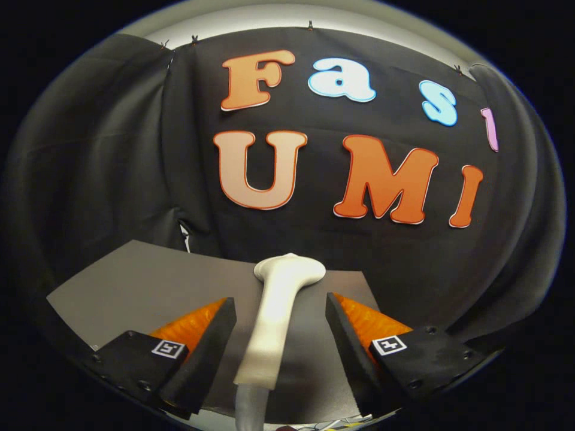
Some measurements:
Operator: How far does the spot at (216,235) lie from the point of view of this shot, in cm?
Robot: 88.3 centimetres
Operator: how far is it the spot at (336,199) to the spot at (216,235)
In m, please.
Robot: 0.581 metres
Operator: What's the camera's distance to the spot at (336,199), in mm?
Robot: 644 millimetres
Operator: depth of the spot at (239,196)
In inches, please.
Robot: 30.0 inches
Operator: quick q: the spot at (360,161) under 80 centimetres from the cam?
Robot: yes
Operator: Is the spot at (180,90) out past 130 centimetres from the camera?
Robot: no
